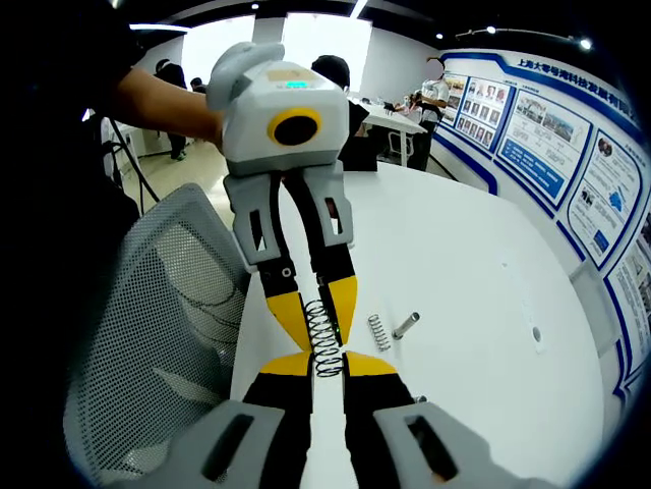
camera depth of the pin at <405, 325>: 10 in.
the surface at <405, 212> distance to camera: 20 in.
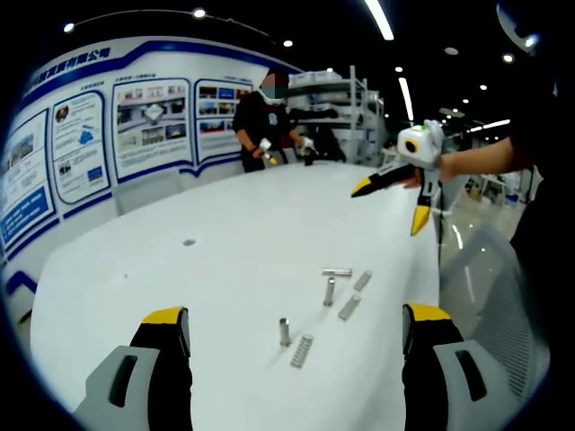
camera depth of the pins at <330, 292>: 11 in.
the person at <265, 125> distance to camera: 57 in.
